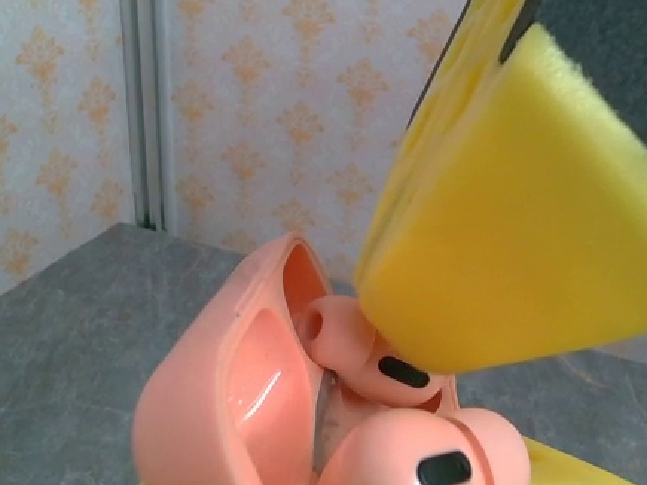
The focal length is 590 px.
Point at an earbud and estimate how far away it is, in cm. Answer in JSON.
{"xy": [339, 336], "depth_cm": 8.1}
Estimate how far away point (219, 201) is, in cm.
76.9
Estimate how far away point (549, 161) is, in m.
0.056
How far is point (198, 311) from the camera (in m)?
0.609
